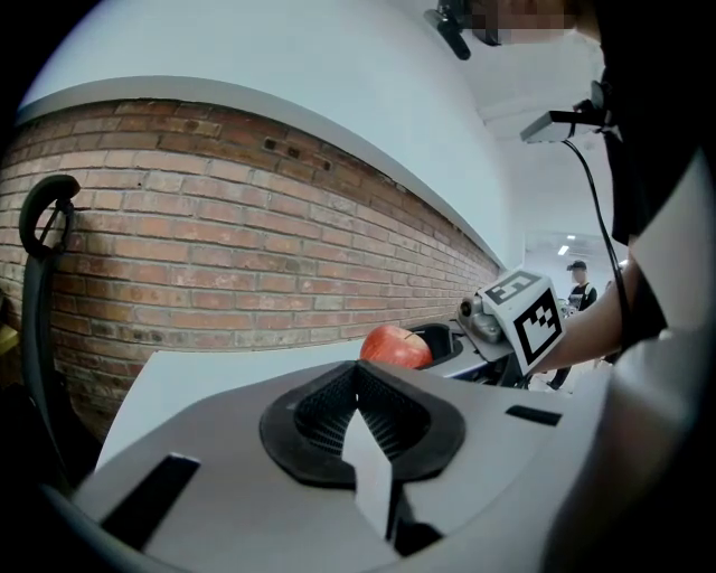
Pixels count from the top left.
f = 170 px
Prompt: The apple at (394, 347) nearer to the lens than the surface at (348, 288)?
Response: Yes.

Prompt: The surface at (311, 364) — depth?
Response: Close to 482 millimetres.

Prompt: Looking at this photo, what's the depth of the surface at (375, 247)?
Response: 684 millimetres from the camera.

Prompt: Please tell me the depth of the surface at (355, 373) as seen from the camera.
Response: It's roughly 101 millimetres from the lens.

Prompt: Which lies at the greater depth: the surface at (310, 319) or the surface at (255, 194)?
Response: The surface at (310, 319) is the more distant one.

